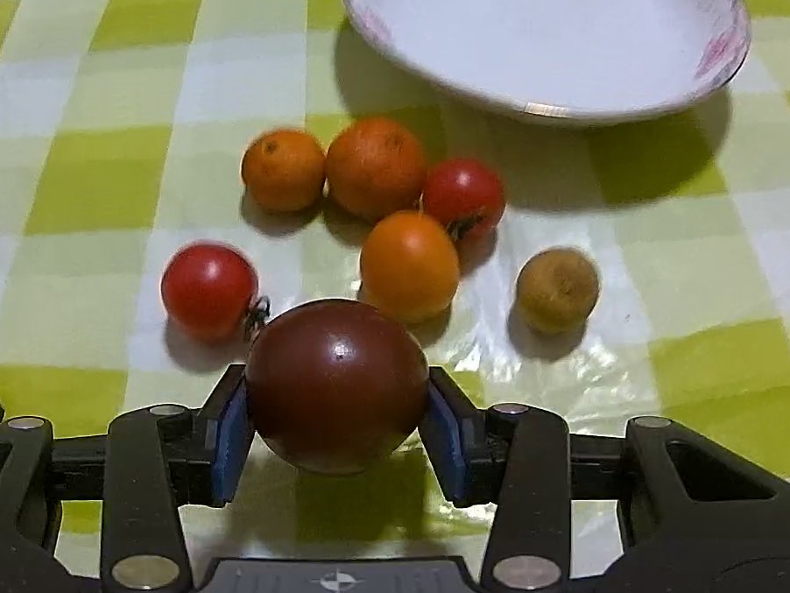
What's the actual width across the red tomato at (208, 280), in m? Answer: 0.027 m
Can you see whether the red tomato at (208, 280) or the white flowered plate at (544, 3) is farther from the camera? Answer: The white flowered plate
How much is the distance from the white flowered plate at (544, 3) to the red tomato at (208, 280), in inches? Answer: 7.9 in
